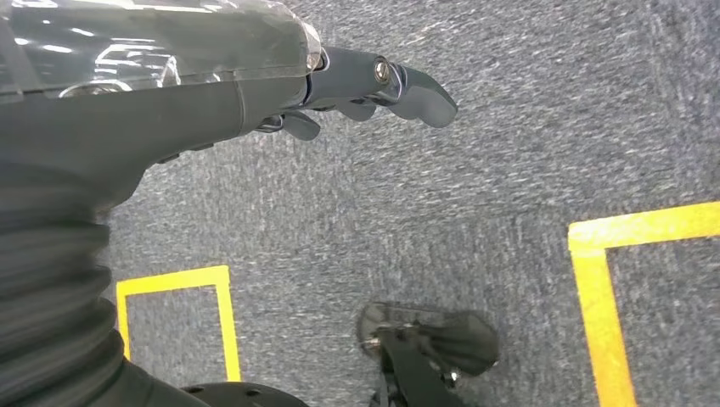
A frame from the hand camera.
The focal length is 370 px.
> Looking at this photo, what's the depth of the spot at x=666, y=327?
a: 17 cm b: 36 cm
b
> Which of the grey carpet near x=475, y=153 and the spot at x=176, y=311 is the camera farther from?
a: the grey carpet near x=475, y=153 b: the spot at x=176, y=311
b
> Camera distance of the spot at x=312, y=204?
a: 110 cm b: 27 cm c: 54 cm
c
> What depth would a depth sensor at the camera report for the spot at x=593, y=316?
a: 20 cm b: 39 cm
b
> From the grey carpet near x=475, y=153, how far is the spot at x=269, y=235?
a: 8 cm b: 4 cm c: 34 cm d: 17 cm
c
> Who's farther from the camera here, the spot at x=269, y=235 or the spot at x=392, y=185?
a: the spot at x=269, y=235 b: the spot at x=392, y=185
a
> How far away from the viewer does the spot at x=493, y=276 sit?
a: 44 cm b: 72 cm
a
